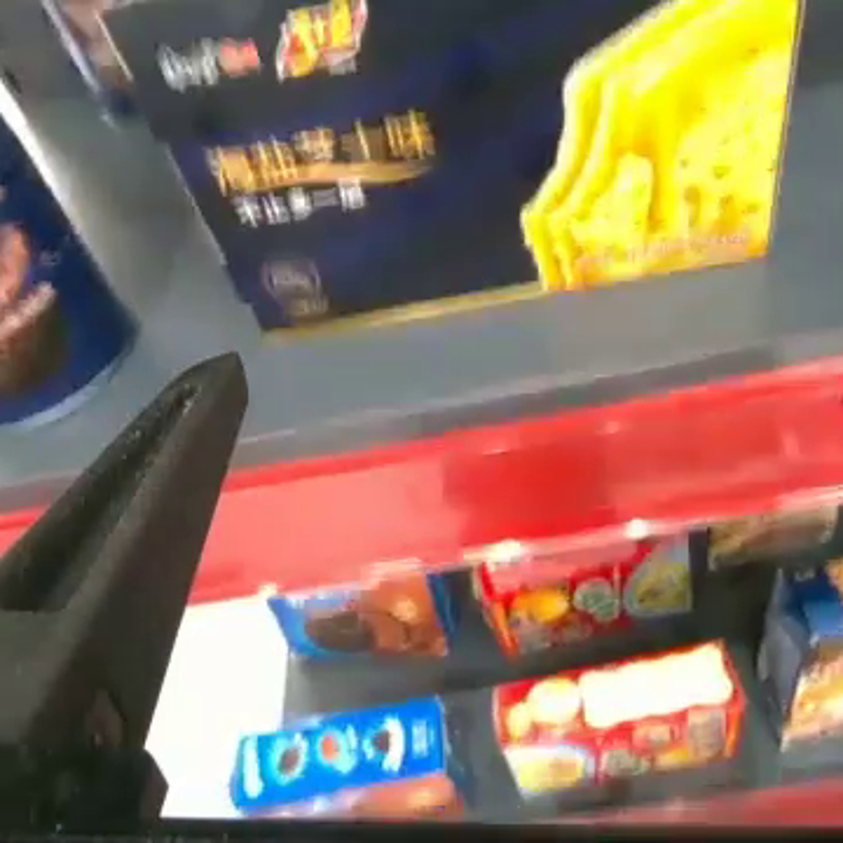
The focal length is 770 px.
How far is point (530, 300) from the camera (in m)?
0.230
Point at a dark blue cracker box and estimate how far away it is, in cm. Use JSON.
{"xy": [385, 619], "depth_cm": 54.4}
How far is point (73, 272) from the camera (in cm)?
22.4
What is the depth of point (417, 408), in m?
0.207
